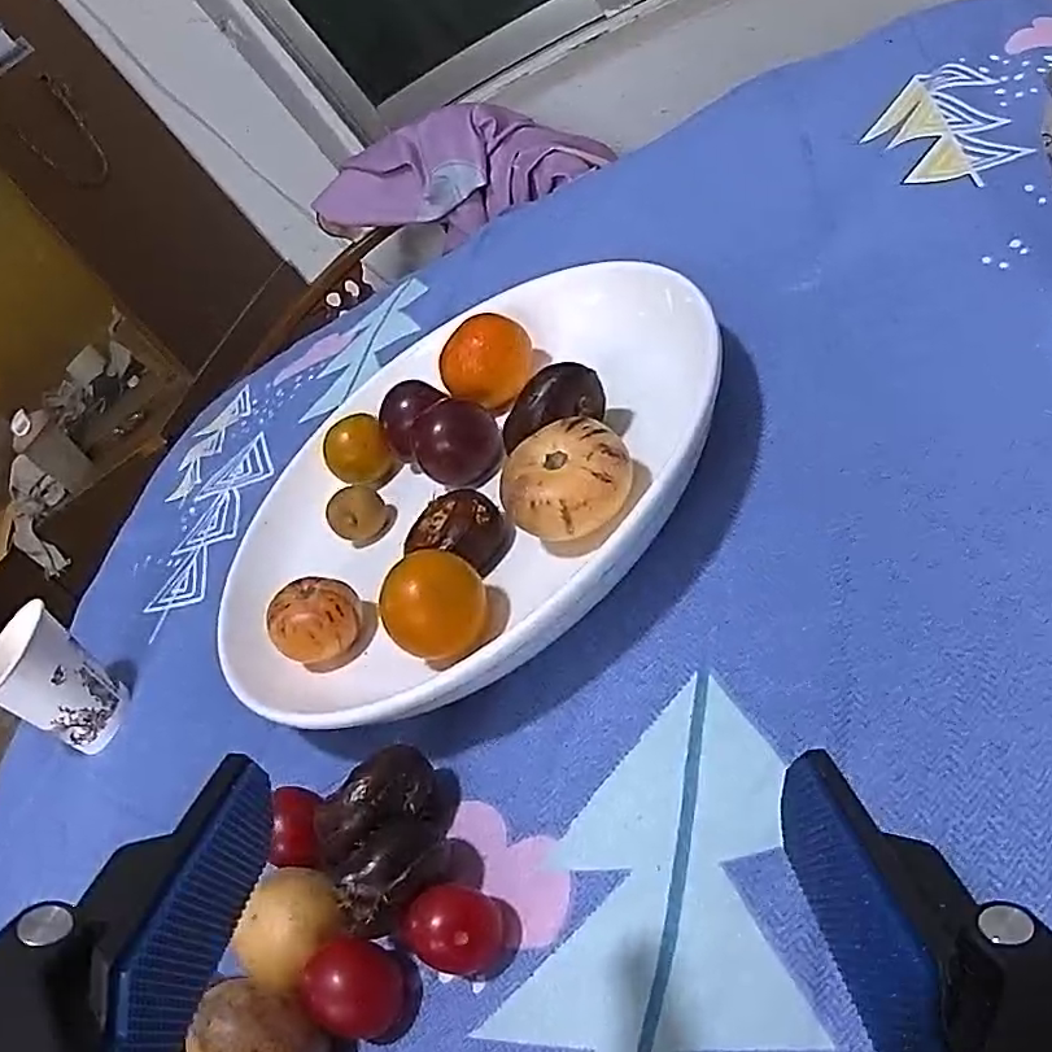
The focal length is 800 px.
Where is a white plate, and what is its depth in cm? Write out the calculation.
Pixel: (637, 322)
Edge pixels: (239, 699), (705, 300)
Apparent span = sqrt((705 - 239)^2 + (699 - 300)^2) = 613 px
Real span: about 24.5 cm
Distance = focal length * real span / apparent span = 800 * 24.5 / 613 = 32.0 cm
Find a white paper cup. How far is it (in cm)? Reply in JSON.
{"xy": [39, 673], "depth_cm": 40.0}
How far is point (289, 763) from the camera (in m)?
0.317
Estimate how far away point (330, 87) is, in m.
1.356
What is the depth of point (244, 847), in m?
0.102
